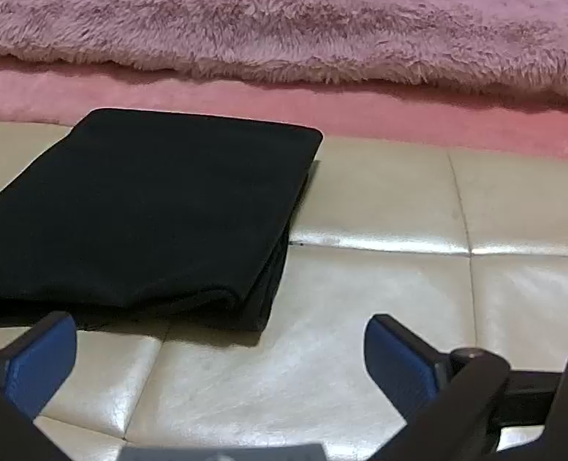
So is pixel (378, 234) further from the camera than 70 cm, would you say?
no
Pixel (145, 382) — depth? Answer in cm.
32.0 cm
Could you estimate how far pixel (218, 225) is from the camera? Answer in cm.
38.1 cm
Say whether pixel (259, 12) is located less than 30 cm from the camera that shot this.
no
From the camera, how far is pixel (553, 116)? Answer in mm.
545 mm
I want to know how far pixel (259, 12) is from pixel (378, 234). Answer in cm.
28.9 cm
